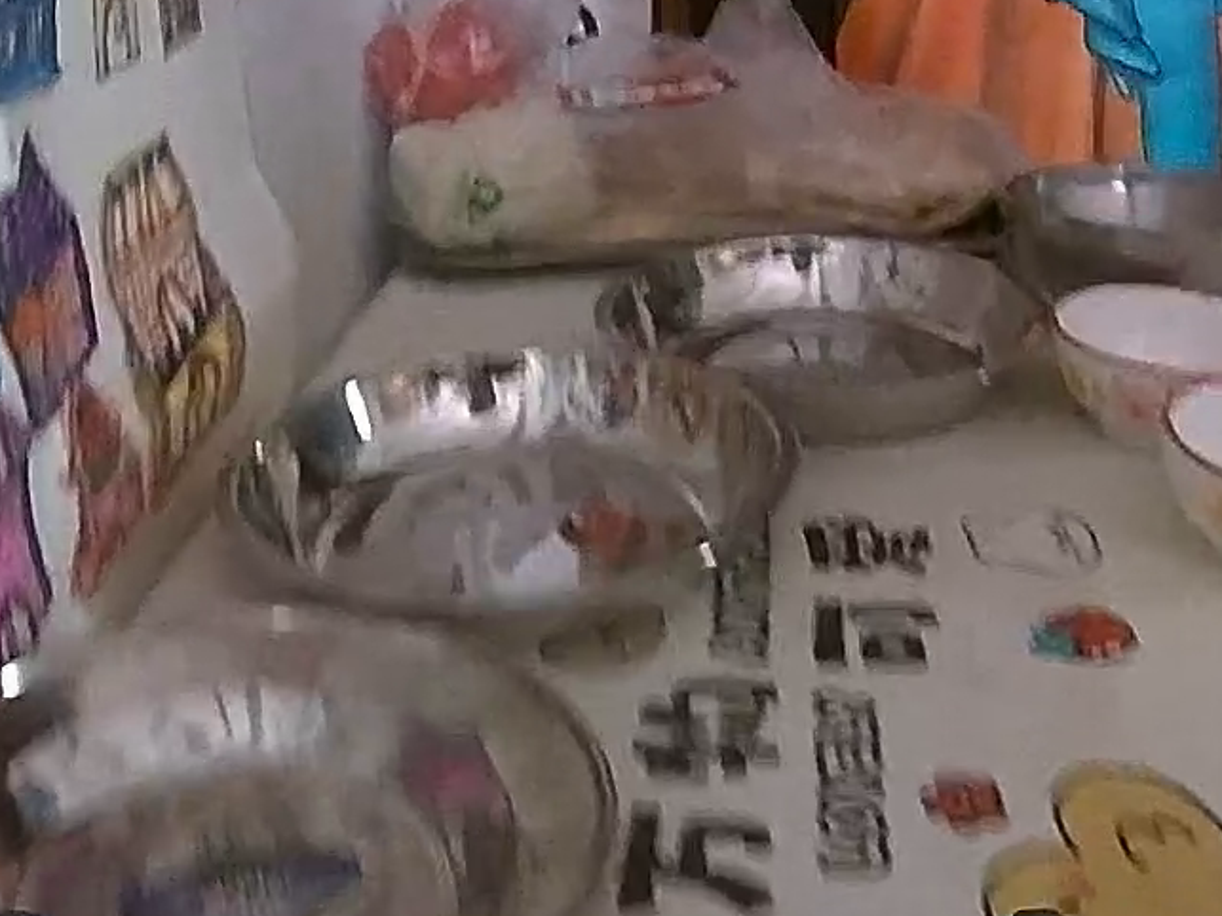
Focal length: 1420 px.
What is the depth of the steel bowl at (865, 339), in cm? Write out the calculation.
Real span: about 14.4 cm
Edge pixels: (622, 340), (1021, 340)
Span in the image = 1021 - 622 = 399 px
Depth = focal length * real span / span in the image = 1420 * 14.4 / 399 = 51.2 cm
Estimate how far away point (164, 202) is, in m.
0.424
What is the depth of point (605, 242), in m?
0.623
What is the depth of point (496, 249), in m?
0.620
